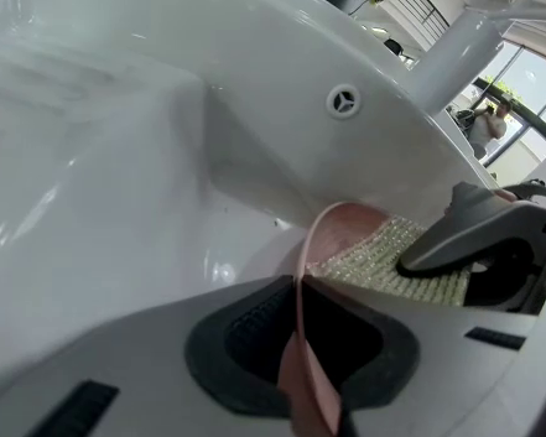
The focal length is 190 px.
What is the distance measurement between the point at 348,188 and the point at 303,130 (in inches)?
3.10

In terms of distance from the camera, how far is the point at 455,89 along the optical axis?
10.0 cm

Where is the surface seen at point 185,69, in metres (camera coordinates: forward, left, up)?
(0.090, 0.058, 0.090)

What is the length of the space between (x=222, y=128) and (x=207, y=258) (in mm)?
94

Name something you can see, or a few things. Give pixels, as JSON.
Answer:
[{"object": "scrubber", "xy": [390, 258]}]

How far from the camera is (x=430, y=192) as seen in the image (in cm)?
18.4

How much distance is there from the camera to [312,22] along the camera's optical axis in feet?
0.253

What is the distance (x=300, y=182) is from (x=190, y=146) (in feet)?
0.323

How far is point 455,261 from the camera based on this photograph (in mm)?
86

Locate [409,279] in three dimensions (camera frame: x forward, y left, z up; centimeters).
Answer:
(10.3, -8.6, -4.3)

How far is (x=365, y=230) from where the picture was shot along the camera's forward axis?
0.177m

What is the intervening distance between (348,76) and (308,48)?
35 millimetres

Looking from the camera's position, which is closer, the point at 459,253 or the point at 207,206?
the point at 459,253

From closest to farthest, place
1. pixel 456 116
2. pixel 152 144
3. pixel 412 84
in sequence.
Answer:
pixel 152 144, pixel 412 84, pixel 456 116

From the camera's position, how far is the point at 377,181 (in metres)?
0.170

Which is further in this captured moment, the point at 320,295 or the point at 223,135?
the point at 223,135

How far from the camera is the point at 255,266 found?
0.501ft

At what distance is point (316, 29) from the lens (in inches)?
3.06
